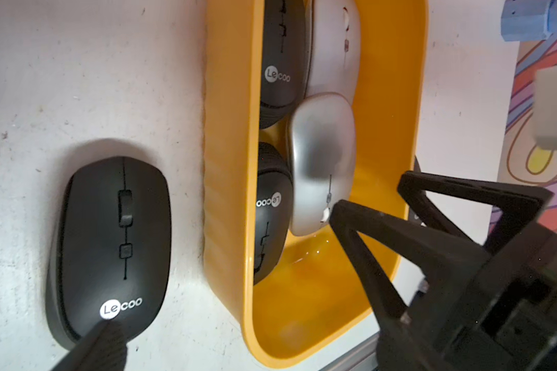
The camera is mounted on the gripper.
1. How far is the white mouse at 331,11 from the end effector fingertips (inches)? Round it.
My estimate: 8 in.
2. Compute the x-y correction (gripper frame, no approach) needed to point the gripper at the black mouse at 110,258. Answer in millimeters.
The sideways and vertical offset from the gripper's axis to the black mouse at 110,258 is 66 mm to the left and 34 mm down.
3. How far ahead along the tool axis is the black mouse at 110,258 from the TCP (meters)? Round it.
About 0.06 m, forward only.
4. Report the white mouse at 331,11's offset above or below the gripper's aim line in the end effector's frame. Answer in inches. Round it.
The up/down offset of the white mouse at 331,11 from the tool axis, in the gripper's own frame, is 2 in up.
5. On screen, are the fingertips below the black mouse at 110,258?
Yes.
